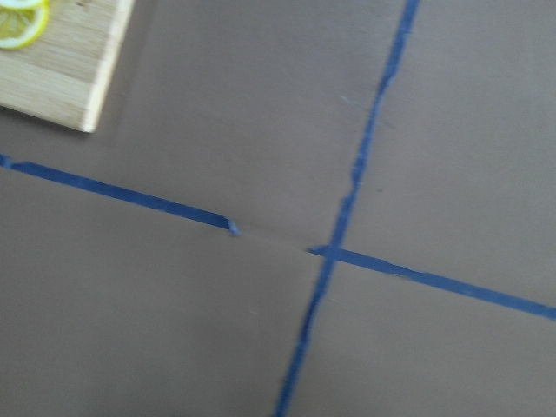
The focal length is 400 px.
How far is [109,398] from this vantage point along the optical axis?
1.098ft

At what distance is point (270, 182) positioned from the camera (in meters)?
0.318

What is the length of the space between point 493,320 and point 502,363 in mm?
38

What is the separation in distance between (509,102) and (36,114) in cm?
36.2

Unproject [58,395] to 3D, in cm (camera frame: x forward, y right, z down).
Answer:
(33.5, -18.5, 15.8)

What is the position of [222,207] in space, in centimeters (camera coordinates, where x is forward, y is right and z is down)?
(32.1, -4.5, 0.0)

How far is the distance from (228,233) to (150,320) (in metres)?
0.097

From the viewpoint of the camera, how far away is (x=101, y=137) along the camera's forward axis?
1.040 ft

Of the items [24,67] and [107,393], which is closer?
[24,67]

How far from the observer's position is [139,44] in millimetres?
310

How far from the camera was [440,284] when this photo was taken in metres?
0.324

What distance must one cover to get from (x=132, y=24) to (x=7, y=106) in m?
0.113

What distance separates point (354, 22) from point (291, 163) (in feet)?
0.388

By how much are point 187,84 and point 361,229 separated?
178 mm

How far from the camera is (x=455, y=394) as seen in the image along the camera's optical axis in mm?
332

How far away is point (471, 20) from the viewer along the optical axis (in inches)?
12.06

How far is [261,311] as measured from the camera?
32.7 centimetres

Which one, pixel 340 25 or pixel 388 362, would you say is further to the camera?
pixel 388 362

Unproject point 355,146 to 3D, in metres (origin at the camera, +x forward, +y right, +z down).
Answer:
(0.315, 0.060, -0.048)

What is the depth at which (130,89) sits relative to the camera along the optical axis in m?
0.313
